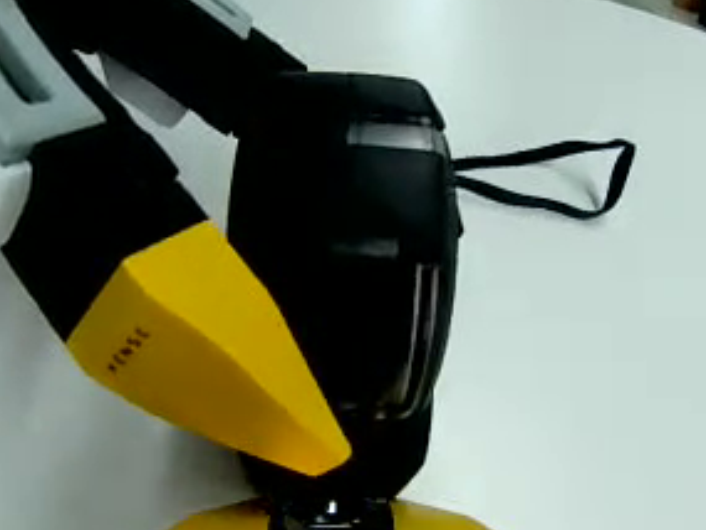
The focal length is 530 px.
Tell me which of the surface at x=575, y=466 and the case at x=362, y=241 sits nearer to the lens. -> case at x=362, y=241
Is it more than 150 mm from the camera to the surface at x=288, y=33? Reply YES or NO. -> YES
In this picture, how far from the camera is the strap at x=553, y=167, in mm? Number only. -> 238
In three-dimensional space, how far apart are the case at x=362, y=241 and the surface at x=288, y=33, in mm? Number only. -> 286
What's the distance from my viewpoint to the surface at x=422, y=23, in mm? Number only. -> 350
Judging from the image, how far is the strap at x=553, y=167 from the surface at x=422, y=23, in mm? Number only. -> 177
